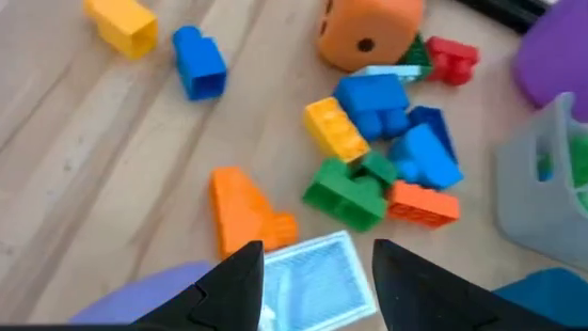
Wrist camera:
Between the orange brick near (x=423, y=206) and the purple cup near (x=567, y=59), the nearer to the camera turns out to be the orange brick.
The estimated width of the green brick near (x=347, y=198) is 41 mm.
Measured in 3D, the distance from the grey bin near (x=545, y=222) to the purple cup near (x=567, y=59) is 211 mm.
The maximum extent of the green brick near (x=347, y=198) is roughly 64 mm.
From the look of it, the green brick near (x=347, y=198) is 272 mm from the camera.
